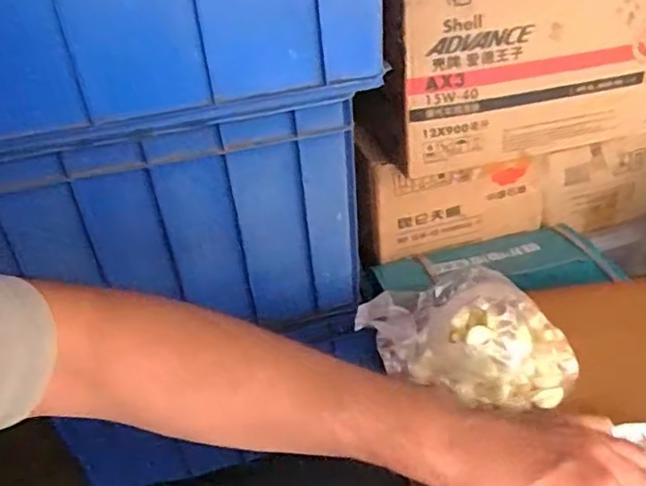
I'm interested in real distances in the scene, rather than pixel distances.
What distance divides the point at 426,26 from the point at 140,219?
0.400m

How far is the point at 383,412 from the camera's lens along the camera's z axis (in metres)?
0.363

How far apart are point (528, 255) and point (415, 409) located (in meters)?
0.604

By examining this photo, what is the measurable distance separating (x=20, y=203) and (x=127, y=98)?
175 millimetres

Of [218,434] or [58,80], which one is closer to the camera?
[218,434]

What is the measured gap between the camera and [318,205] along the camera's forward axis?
78.4 centimetres

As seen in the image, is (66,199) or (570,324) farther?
(66,199)

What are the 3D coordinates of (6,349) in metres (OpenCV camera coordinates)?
(-0.167, 0.056, 0.330)

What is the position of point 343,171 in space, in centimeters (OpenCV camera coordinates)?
(2.5, -8.9, 76.9)

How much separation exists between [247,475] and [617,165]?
2.538 ft

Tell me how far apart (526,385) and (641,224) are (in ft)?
2.262

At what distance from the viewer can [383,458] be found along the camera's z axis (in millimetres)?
358

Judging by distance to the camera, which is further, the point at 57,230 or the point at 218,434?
the point at 57,230

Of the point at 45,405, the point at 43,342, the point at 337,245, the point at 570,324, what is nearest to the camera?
the point at 43,342

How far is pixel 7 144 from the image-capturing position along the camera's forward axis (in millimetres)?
650

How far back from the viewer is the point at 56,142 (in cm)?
66.0

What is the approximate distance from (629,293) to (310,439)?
0.427m

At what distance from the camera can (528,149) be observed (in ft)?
2.650

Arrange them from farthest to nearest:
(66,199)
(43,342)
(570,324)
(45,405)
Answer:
(66,199) → (570,324) → (45,405) → (43,342)

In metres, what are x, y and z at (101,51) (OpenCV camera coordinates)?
(-0.253, -0.218, 0.710)

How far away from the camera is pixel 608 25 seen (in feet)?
2.400

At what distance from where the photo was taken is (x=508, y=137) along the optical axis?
2.575 feet

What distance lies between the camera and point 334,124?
725mm
